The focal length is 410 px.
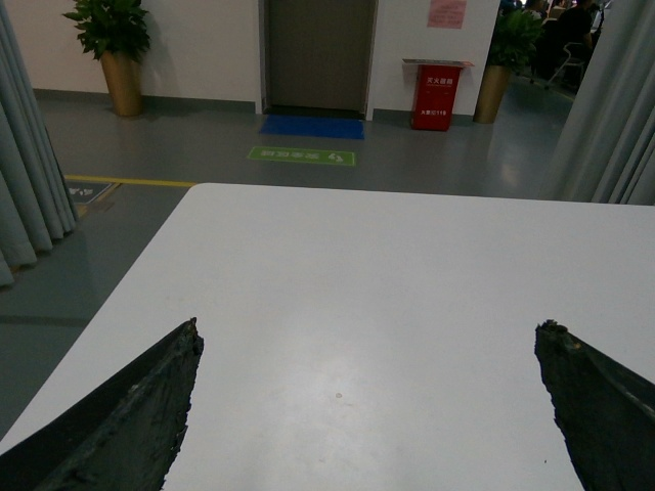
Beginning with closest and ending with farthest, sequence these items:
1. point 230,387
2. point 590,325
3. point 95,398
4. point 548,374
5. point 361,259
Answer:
point 95,398 < point 548,374 < point 230,387 < point 590,325 < point 361,259

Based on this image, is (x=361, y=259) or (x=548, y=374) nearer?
(x=548, y=374)

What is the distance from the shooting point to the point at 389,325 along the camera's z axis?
1.381ft

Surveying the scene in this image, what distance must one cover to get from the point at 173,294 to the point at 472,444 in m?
0.332

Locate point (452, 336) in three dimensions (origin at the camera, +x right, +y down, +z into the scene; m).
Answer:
(0.126, 0.085, 0.411)

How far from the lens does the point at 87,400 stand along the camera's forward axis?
70 mm

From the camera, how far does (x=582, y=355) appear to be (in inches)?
3.30

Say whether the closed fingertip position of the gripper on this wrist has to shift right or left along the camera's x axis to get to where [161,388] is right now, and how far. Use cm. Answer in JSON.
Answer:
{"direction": "left", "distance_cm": 4.1}

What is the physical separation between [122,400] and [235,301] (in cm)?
38.5

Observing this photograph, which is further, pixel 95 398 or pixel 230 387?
pixel 230 387

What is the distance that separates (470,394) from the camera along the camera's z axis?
344 millimetres

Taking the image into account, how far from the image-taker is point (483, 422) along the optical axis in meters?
0.319

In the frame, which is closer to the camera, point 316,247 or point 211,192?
point 316,247

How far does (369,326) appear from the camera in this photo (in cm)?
41.8

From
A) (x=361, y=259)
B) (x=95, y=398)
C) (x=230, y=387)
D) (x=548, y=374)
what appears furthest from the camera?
(x=361, y=259)

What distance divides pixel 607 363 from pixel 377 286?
0.402m

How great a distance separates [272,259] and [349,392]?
232 millimetres

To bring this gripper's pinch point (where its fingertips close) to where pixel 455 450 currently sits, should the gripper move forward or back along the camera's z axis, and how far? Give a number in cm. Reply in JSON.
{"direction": "forward", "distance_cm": 19.6}

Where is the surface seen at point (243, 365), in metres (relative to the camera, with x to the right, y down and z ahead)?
(-0.075, 0.101, 0.363)

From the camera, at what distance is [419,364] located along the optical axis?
373 millimetres

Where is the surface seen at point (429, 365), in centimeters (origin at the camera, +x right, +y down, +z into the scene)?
(9.3, 10.4, 37.2)

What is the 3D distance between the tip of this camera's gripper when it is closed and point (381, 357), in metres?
0.291

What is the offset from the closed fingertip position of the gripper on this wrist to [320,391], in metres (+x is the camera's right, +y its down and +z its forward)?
(-0.014, 0.095, 0.238)

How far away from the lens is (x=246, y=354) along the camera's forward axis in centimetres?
37.5

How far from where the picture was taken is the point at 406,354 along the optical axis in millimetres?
383

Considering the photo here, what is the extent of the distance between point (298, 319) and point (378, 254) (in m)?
0.170

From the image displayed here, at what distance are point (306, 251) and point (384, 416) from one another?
10.68 inches
